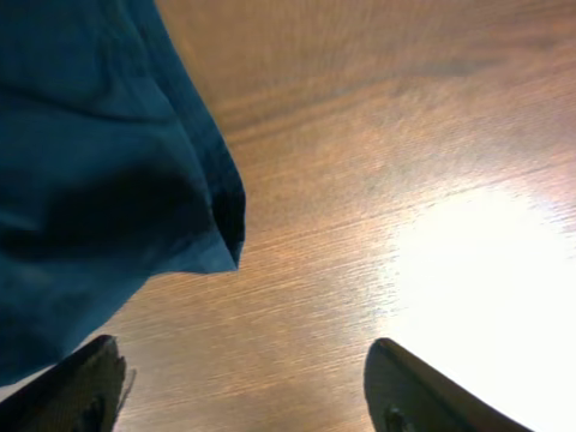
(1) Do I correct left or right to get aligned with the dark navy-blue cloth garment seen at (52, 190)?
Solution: Left.
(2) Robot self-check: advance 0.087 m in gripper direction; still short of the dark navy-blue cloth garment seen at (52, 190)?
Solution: Yes.
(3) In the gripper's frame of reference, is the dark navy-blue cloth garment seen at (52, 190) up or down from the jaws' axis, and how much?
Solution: 0.023 m down.
